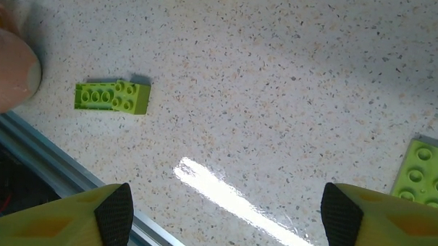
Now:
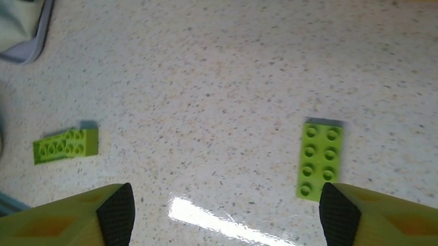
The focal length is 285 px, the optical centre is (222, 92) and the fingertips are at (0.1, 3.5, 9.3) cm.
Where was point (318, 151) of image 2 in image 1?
[427, 178]
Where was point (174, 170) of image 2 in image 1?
[233, 153]
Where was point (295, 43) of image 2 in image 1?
[424, 41]
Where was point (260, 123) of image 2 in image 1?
[354, 126]
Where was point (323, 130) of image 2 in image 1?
out of view
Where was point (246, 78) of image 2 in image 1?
[347, 70]
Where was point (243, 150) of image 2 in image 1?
[324, 151]
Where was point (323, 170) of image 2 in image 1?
[428, 201]
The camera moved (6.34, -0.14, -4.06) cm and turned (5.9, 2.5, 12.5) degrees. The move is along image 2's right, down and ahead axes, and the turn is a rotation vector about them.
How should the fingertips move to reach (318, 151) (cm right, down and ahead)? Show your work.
Match in image 1: (427, 178)
Lens distortion: small
Corrected for the turn = (427, 178) rotated by (-5.9, -2.5, -12.5) degrees = (431, 162)
Shift in x = 431 − 318 = 113 px
Pixels from centre = 431 − 222 = 209 px
Depth = (focal length × move right − pixels from centre × move ahead) ÷ shift = (285 × 6.34 − 209 × (-4.06)) ÷ 113 = (1806.9 − (-848.54)) ÷ 113 = 2655.44 ÷ 113 = 23.5 cm
Right of the camera = (x − centre x) × depth ÷ focal length = (318 − 222) × 23.5 ÷ 285 = 7.9 cm
Down from the camera = (y − centre y) × depth ÷ focal length = (151 − 92) × 23.5 ÷ 285 = 4.9 cm
From the fingertips = (right, down, depth) − fingertips = (7.9, 4.9, 23.5) − (0.1, 3.5, 9.3) = (7.8, 1.4, 14.2) cm
Between the fingers? no
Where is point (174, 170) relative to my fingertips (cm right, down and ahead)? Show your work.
Match in image 1: (233, 153)
Lens distortion: small
Corrected for the turn = (233, 153) rotated by (-5.9, -2.5, -12.5) degrees = (237, 182)
Shift in x = 237 − 174 = 63 px
Pixels from centre = 237 − 222 = 15 px
Depth = (focal length × move right − pixels from centre × move ahead) ÷ shift = (285 × 6.34 − 15 × (-4.06)) ÷ 63 = (1806.9 − (-60.9)) ÷ 63 = 1867.8 ÷ 63 = 29.6 cm
Right of the camera = (x − centre x) × depth ÷ focal length = (174 − 222) × 29.6 ÷ 285 = -5.0 cm
Down from the camera = (y − centre y) × depth ÷ focal length = (170 − 92) × 29.6 ÷ 285 = 8.1 cm
From the fingertips = (right, down, depth) − fingertips = (-5.0, 8.1, 29.6) − (0.1, 3.5, 9.3) = (-5.1, 4.6, 20.3) cm
Between the fingers? no
